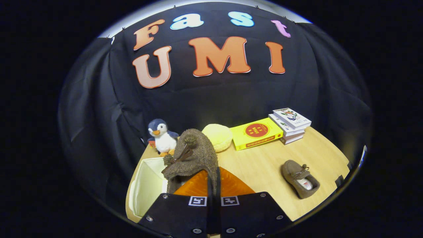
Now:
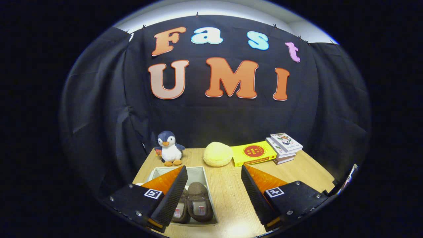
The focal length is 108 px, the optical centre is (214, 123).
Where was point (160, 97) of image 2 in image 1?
[148, 86]
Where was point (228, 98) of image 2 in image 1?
[219, 75]
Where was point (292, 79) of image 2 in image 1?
[286, 52]
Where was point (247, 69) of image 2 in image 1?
[235, 44]
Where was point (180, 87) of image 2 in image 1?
[166, 73]
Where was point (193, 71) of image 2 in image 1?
[177, 54]
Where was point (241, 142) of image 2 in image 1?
[242, 121]
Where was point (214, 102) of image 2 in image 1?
[205, 82]
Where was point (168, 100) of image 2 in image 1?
[157, 88]
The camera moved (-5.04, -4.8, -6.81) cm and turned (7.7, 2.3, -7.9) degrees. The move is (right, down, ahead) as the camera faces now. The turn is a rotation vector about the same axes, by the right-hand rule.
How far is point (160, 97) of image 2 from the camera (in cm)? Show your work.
Same point in image 1: (148, 86)
Lens distortion: too large to triangulate
Depth ≈ 70.7 cm
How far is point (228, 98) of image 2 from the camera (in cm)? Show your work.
Same point in image 1: (219, 75)
Lens distortion: too large to triangulate
Depth ≈ 72.1 cm
